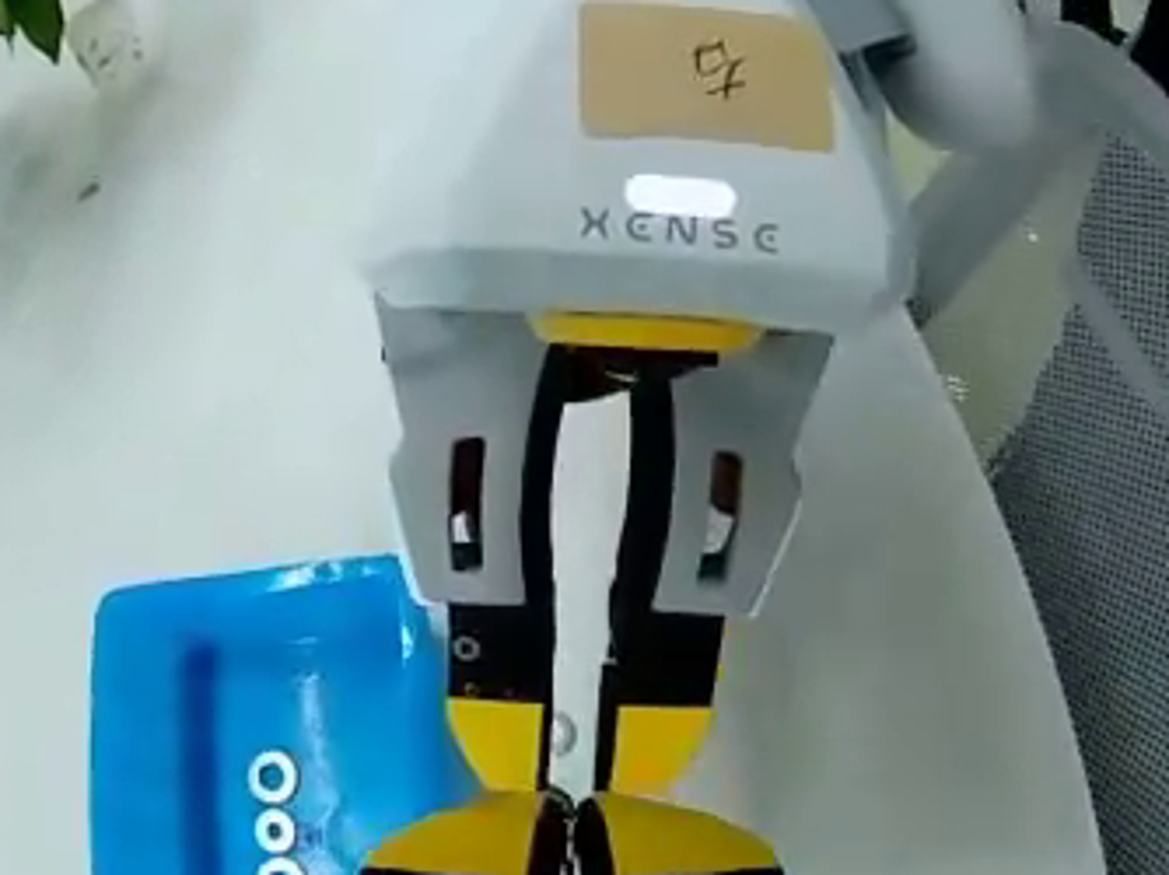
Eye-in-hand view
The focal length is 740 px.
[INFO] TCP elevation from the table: 13 cm
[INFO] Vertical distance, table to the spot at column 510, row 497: 13 cm
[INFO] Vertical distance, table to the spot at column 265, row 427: 0 cm
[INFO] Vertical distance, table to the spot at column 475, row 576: 12 cm
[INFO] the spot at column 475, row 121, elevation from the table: 22 cm
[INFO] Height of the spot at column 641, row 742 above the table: 10 cm
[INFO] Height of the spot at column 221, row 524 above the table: 0 cm
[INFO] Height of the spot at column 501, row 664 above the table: 11 cm
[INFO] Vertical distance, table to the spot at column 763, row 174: 22 cm
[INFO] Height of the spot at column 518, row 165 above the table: 22 cm
